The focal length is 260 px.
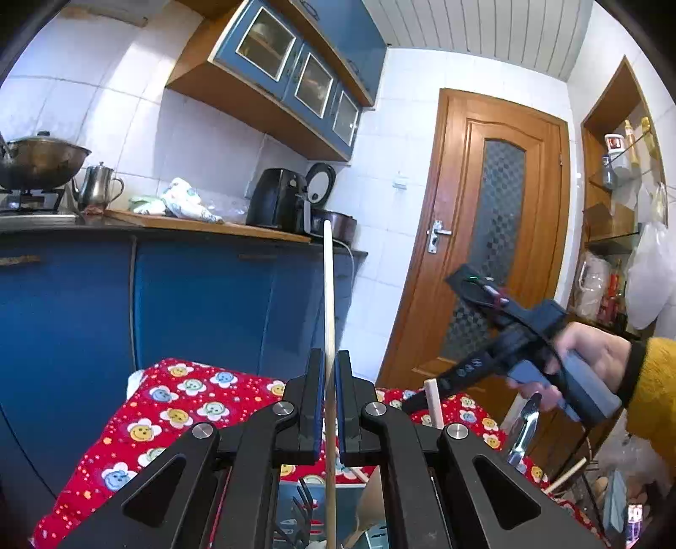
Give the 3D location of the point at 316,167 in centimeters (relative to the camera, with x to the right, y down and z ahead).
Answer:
(-8.7, -66.2, 130.6)

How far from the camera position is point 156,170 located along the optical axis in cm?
75.7

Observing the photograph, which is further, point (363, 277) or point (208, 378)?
point (363, 277)

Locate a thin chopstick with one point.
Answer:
(328, 295)

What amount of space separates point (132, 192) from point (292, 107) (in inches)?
28.16

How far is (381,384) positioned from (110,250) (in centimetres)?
148.5

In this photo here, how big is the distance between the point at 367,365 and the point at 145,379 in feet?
4.57

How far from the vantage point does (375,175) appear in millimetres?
1427

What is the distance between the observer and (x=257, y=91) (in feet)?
2.36

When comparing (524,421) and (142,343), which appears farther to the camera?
(142,343)

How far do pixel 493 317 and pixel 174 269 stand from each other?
0.57 metres

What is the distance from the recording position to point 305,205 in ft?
3.50

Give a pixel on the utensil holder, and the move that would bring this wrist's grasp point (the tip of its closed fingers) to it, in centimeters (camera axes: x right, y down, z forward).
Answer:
[304, 507], offset (-1.6, 9.7, -1.4)

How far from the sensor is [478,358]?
0.18 m

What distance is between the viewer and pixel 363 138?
1428 millimetres

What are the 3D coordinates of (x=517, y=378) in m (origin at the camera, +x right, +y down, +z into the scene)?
(0.159, 0.077, 0.173)

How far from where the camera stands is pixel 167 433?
8.37 inches

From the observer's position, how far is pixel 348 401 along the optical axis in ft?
0.27

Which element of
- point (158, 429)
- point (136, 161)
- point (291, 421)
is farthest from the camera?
point (136, 161)
